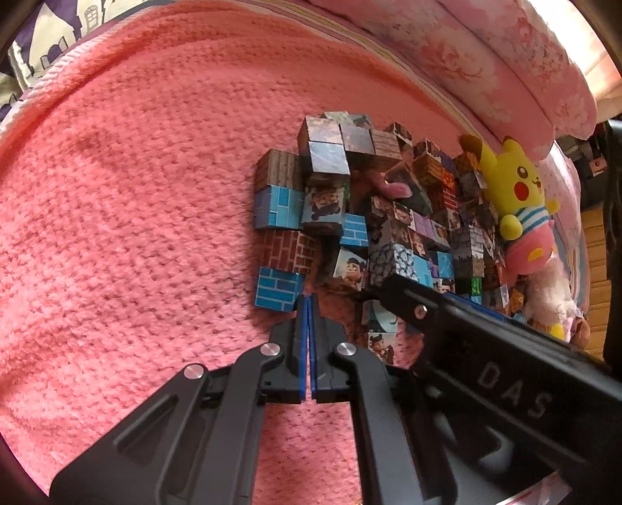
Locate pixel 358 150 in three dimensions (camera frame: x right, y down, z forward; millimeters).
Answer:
(29, -56, 129)

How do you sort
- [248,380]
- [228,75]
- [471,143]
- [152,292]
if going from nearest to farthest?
[248,380] → [152,292] → [228,75] → [471,143]

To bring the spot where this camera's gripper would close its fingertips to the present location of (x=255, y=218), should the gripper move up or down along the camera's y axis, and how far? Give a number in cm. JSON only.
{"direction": "up", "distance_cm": 5.0}

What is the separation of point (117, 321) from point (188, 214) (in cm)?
6.8

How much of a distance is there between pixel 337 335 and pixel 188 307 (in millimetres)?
73

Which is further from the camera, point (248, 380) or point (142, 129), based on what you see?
point (142, 129)

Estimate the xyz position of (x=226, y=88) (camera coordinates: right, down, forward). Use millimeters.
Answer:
(-56, -109, 132)

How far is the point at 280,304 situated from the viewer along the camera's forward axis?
0.120 m

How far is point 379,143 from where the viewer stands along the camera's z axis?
5.32 inches

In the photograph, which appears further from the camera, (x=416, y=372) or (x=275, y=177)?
(x=275, y=177)

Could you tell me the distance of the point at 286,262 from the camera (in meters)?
0.121

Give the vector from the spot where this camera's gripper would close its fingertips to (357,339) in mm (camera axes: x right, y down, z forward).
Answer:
(31, 22, 9)

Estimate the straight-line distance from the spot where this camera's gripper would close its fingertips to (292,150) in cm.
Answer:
9.9

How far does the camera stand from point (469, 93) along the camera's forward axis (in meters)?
0.251

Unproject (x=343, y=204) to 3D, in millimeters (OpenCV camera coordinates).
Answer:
(20, -23, 128)

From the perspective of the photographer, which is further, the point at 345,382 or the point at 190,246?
the point at 190,246

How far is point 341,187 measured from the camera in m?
0.125

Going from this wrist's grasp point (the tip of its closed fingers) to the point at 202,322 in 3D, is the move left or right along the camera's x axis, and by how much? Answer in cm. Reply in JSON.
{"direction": "left", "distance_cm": 5.2}

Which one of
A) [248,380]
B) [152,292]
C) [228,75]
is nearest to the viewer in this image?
[248,380]

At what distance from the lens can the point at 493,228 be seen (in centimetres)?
21.6

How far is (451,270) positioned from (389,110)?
162mm

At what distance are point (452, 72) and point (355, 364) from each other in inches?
15.22

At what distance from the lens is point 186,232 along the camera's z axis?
0.367ft

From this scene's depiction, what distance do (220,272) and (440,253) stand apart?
0.511 ft

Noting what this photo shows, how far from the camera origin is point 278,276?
12.2 cm

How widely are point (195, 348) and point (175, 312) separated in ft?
0.068

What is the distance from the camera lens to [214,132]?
0.125 meters
